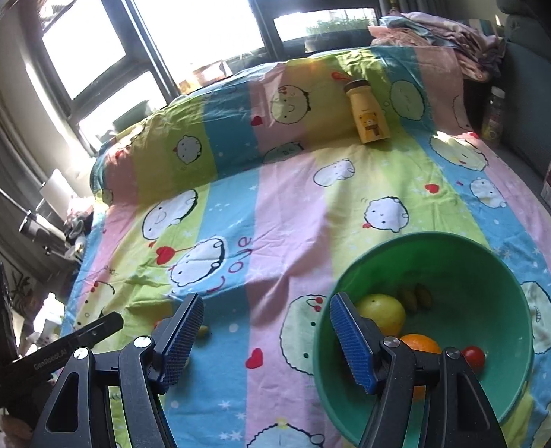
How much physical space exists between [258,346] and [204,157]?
47.3 cm

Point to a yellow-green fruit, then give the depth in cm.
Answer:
(382, 313), 17.7 cm

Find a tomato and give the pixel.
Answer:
(474,356)

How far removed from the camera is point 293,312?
0.752ft

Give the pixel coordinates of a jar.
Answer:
(493, 117)

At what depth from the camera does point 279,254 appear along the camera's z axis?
30.3 centimetres

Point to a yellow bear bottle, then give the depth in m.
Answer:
[367,117], 0.409 m

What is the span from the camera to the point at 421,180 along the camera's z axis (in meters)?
0.34

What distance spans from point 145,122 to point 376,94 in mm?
622

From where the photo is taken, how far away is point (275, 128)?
0.49 meters

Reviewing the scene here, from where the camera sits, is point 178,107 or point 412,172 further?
point 178,107

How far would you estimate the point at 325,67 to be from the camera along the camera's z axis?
44.4cm

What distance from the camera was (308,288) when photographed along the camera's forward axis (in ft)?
0.83

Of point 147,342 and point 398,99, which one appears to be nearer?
point 147,342

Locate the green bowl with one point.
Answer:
(493,276)

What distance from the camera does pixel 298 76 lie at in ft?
1.46

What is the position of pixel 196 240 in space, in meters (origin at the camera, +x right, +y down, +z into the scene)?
(-0.143, 0.029, 0.402)

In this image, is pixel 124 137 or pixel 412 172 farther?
pixel 124 137

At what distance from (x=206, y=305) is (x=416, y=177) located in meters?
0.40

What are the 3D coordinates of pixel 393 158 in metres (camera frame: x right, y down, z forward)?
(0.229, -0.129, 0.394)

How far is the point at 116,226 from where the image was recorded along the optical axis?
0.53m

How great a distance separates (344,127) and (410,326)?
436 mm
